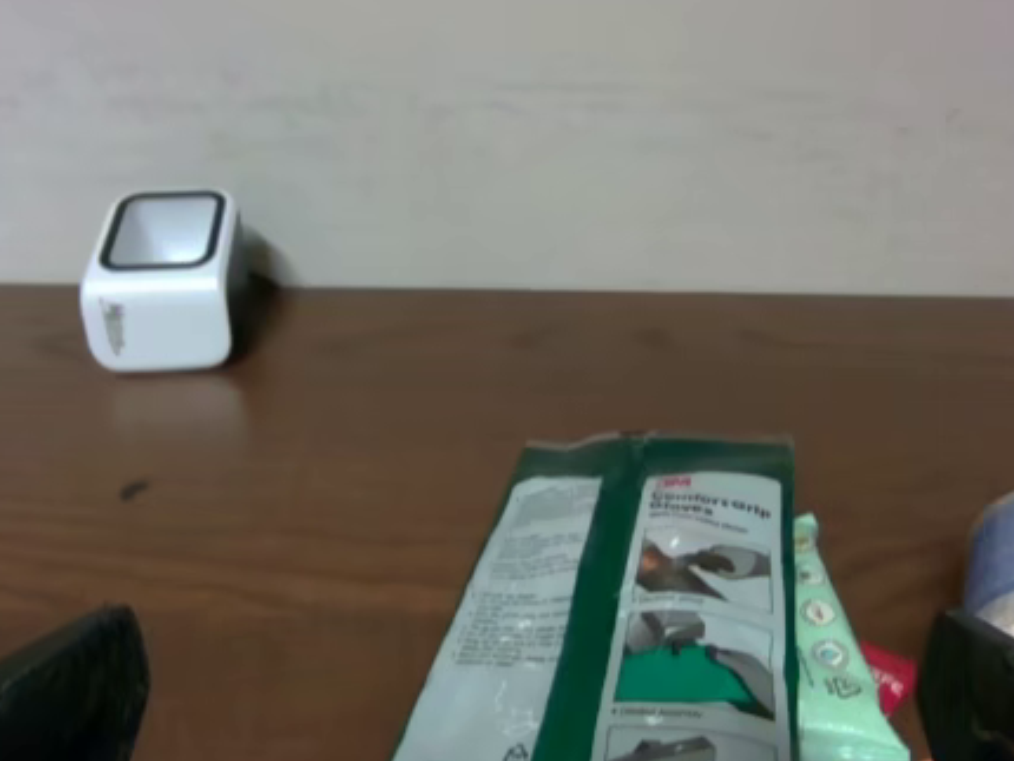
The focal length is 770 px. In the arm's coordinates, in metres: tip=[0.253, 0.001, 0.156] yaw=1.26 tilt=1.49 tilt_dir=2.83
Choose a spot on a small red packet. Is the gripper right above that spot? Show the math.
Small red packet: at (894, 672)
Where the gripper would land: below the image
Offset right in the image: about 0.136 m
Offset up in the image: about 0.137 m
Image right, in the arm's axes = (cos(yaw), sin(yaw)) = (cos(1.26), sin(1.26)) = (0.306, 0.952)
Image up, in the arm's axes = (-sin(yaw), cos(yaw)) = (-0.952, 0.306)
Move = offset right * image right + offset up * image up = 0.136 * (0.306, 0.952) + 0.137 * (-0.952, 0.306) = (-0.089, 0.171) m
Goal = tip + move = (0.253, 0.001) + (-0.089, 0.171) = (0.164, 0.172) m
Length of the move = sqrt((-0.089)^2 + 0.171^2) = 0.193 m
Lined up (within 0.02 m)? 0.193 >= 0.02, so no
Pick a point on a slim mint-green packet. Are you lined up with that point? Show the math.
Slim mint-green packet: at (852, 745)
Where the gripper would land: below the image
Offset right in the image: about 0.102 m
Offset up in the image: about 0.095 m
Image right, in the arm's axes = (cos(yaw), sin(yaw)) = (cos(1.26), sin(1.26)) = (0.306, 0.952)
Image up, in the arm's axes = (-sin(yaw), cos(yaw)) = (-0.952, 0.306)
Move = offset right * image right + offset up * image up = 0.102 * (0.306, 0.952) + 0.095 * (-0.952, 0.306) = (-0.059, 0.126) m
Goal = tip + move = (0.253, 0.001) + (-0.059, 0.126) = (0.194, 0.127) m
Length of the move = sqrt((-0.059)^2 + 0.126^2) = 0.139 m
Lined up (within 0.02 m)? 0.139 >= 0.02, so no
